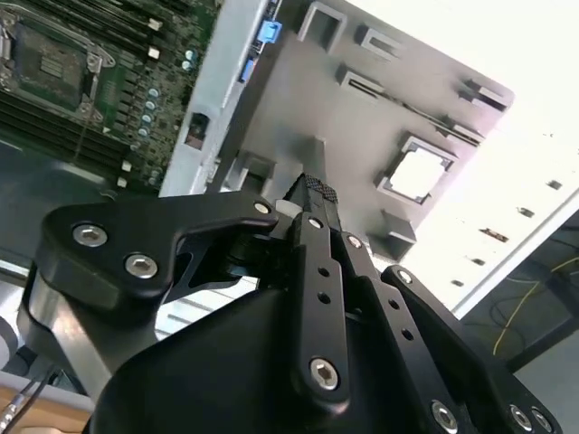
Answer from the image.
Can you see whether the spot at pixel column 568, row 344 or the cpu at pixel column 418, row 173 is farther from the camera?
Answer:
spot at pixel column 568, row 344
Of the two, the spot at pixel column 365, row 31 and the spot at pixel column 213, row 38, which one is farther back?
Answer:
spot at pixel column 365, row 31
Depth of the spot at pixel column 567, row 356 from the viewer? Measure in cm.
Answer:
155.6
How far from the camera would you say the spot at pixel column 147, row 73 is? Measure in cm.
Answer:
32.0
